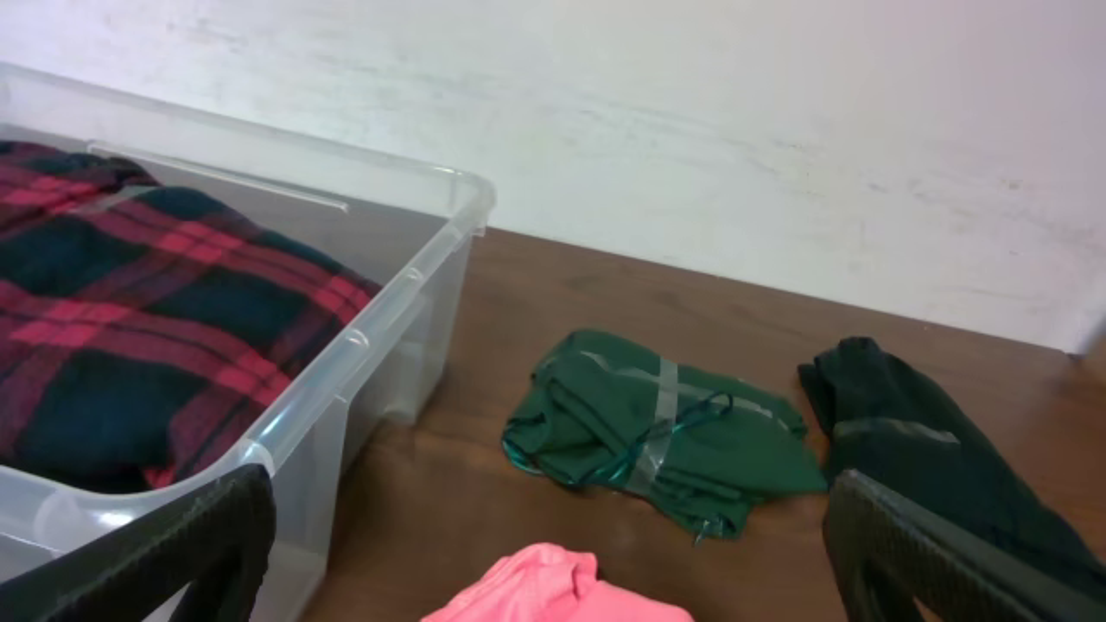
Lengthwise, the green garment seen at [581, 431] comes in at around 162 mm.
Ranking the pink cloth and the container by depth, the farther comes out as the container.
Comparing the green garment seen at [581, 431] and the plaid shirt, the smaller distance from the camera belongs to the plaid shirt.
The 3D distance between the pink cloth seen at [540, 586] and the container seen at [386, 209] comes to 240 mm.
